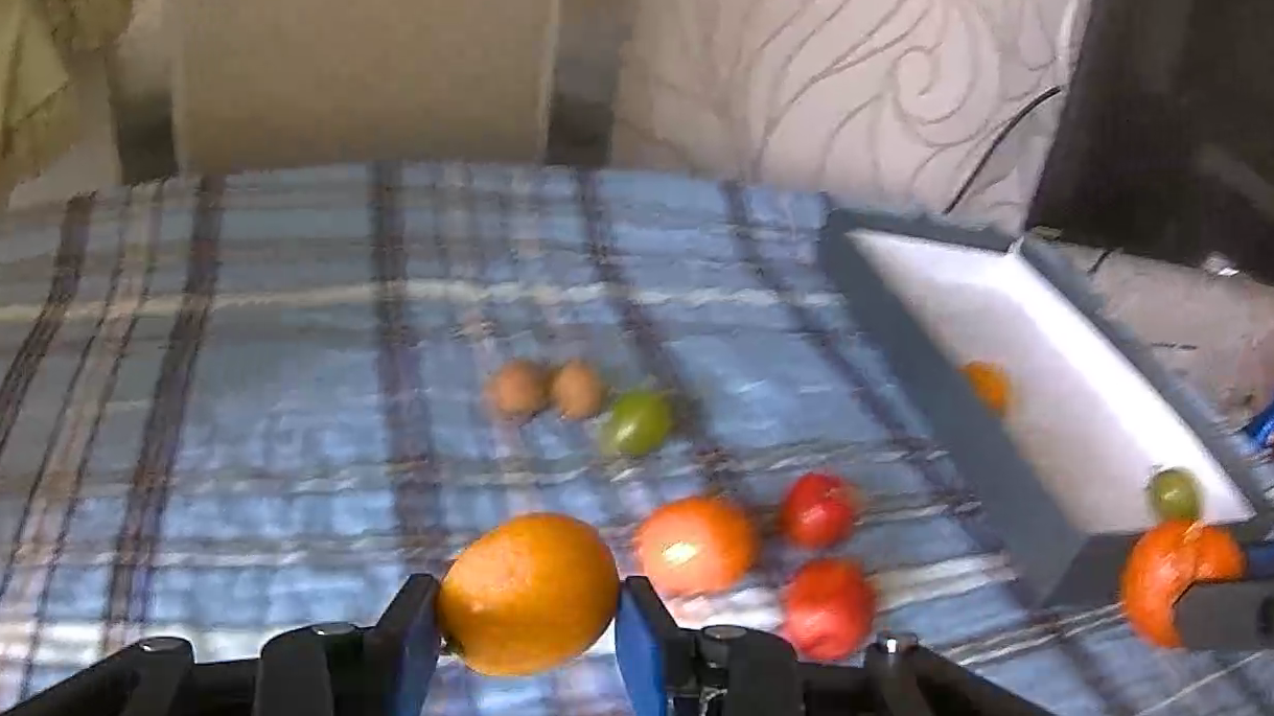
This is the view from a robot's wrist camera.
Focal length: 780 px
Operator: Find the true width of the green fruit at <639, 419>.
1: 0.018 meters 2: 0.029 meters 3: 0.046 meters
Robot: 2
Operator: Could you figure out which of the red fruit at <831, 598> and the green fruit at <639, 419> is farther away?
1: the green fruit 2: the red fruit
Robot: 1
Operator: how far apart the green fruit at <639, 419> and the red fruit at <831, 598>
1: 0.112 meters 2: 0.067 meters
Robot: 1
